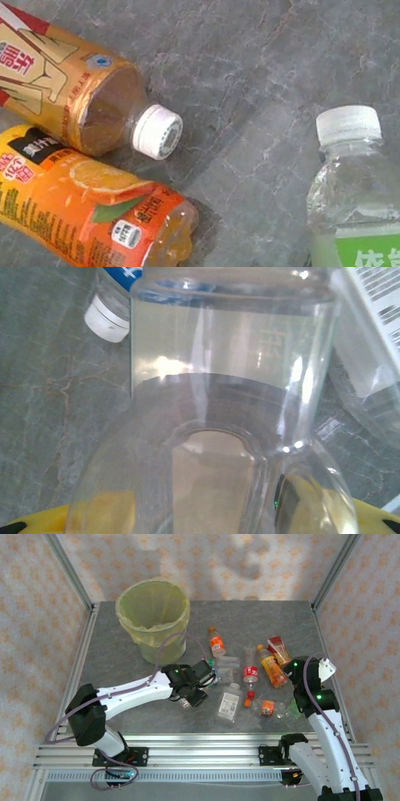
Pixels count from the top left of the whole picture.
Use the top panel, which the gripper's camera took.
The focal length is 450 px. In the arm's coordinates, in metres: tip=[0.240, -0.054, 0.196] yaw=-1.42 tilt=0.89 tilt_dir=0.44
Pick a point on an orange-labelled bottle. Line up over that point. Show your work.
Orange-labelled bottle: pixel (78, 214)
Where the gripper would land: (288, 257)
Gap right in the picture ≈ -0.099 m
Gap up in the picture ≈ 0.020 m
Picture right, in the arm's axes = (cos(yaw), sin(yaw)) = (cos(-1.42), sin(-1.42)) = (0.150, -0.989)
Picture up, in the arm's axes = (-sin(yaw), cos(yaw)) = (0.989, 0.150)
Move = gap right × picture right + gap up × picture up = -0.099 × (0.150, -0.989) + 0.020 × (0.989, 0.150) = (0.005, 0.101) m
Target = tip + move = (0.240, -0.054) + (0.005, 0.101) = (0.245, 0.047) m
Length of the move = √(0.005² + 0.101²) = 0.101 m
Lined up already (within 0.02 m)? 0.101 ≥ 0.02, so no
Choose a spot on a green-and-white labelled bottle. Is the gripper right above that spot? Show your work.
Green-and-white labelled bottle: pixel (366, 266)
Where the gripper would land: (288, 257)
Gap right in the picture ≈ 0.040 m
Gap up in the picture ≈ -0.005 m
Picture right, in the arm's axes = (cos(yaw), sin(yaw)) = (cos(-1.42), sin(-1.42)) = (0.150, -0.989)
Picture up, in the arm's axes = (-sin(yaw), cos(yaw)) = (0.989, 0.150)
Move = gap right × picture right + gap up × picture up = 0.040 × (0.150, -0.989) + (-0.005) × (0.989, 0.150) = (0.001, -0.040) m
Target = tip + move = (0.240, -0.054) + (0.001, -0.040) = (0.241, -0.094) m
Length of the move = √(0.001² + (-0.040)²) = 0.040 m
Lined up (within 0.02 m)? 0.040 ≥ 0.02, so no
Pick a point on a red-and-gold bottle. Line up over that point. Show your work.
Red-and-gold bottle: pixel (44, 76)
Where the gripper would land: (288, 257)
Gap right in the picture ≈ -0.128 m
Gap up in the picture ≈ 0.100 m
Picture right, in the arm's axes = (cos(yaw), sin(yaw)) = (cos(-1.42), sin(-1.42)) = (0.150, -0.989)
Picture up, in the arm's axes = (-sin(yaw), cos(yaw)) = (0.989, 0.150)
Move = gap right × picture right + gap up × picture up = -0.128 × (0.150, -0.989) + 0.100 × (0.989, 0.150) = (0.080, 0.142) m
Target = tip + move = (0.240, -0.054) + (0.080, 0.142) = (0.320, 0.088) m
Length of the move = √(0.080² + 0.142²) = 0.163 m
Lined up already (within 0.02 m)? 0.163 ≥ 0.02, so no
